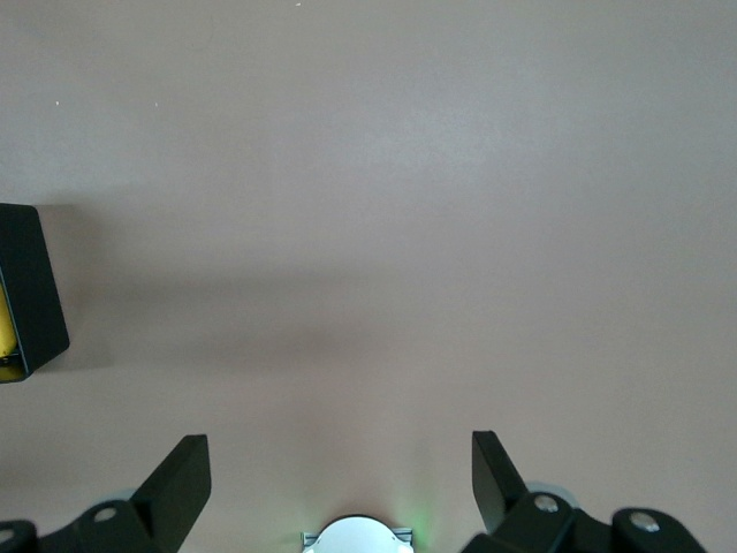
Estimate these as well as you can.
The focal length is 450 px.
The distance from the camera to point column 257, row 43 is sixty-two centimetres.
Point column 567, row 375 lies at a distance from point column 97, row 509 of about seventy-two centimetres.
Seen from the camera, point column 525, row 333 lies at a depth of sixty-nine centimetres.
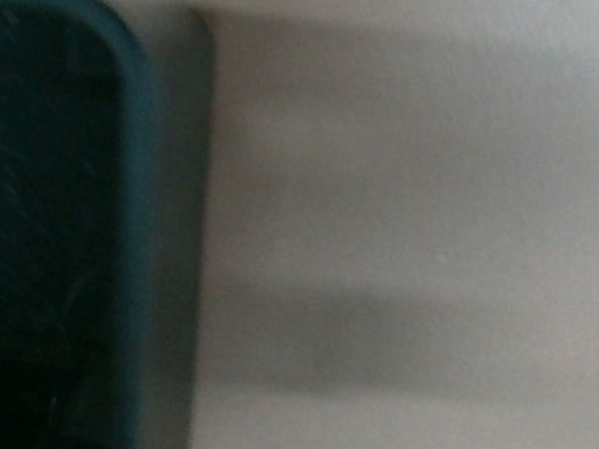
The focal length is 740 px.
The distance from the camera to point column 387, row 327 is twenty-four centimetres.
Point column 387, row 327 lies at a distance from point column 500, row 2 of about ten centimetres.
Seen from the camera, point column 295, row 136 lies at a depth of twenty-two centimetres.
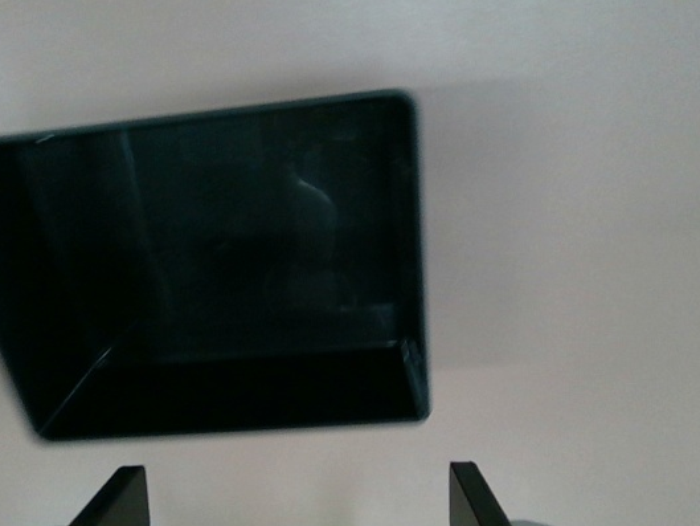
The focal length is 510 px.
The distance from the camera to point column 668, row 467 is fifty-three centimetres.
Point column 535, row 308 lies at a distance from point column 97, row 268 of about thirty-nine centimetres.
Seen from the camera, point column 535, row 308 lies at a depth of forty-seven centimetres.
